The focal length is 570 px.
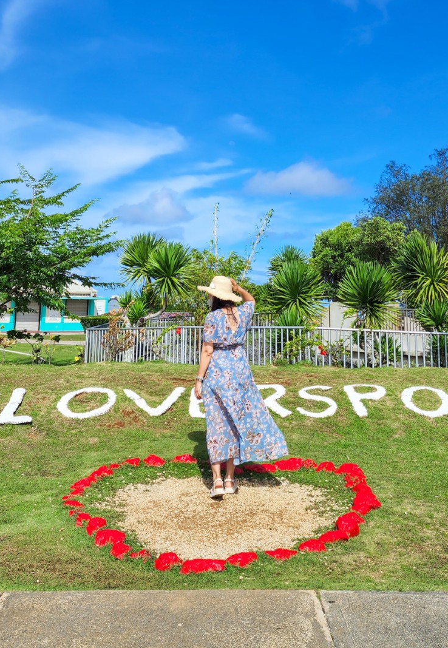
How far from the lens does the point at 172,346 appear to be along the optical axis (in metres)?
13.4

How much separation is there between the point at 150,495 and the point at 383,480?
234 centimetres

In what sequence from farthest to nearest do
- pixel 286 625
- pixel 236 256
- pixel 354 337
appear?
pixel 236 256, pixel 354 337, pixel 286 625

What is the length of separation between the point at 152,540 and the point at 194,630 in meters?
1.46

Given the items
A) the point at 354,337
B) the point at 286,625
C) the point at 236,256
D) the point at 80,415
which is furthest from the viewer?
the point at 236,256

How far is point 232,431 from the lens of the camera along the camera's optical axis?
521 cm

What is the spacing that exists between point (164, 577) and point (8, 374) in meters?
6.79

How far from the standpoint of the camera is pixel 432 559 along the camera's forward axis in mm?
3980

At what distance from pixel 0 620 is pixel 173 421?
5.33m

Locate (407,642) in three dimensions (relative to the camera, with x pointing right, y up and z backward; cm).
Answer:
(84, -145, -273)

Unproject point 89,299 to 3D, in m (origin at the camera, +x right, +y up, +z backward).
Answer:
(-12.60, 2.33, -53.32)

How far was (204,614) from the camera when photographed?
2990mm

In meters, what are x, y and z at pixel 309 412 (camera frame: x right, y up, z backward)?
(1.23, -1.26, -8.38)

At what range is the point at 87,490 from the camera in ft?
17.8

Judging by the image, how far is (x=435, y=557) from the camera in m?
4.00

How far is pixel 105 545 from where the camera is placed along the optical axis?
4.14 metres

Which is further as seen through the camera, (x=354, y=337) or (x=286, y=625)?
(x=354, y=337)

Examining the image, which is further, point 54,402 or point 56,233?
point 56,233

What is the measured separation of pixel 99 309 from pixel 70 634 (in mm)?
53453

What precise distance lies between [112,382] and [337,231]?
119 ft

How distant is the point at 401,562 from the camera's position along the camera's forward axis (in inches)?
154

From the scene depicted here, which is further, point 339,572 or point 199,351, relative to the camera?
point 199,351

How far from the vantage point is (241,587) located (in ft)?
11.4
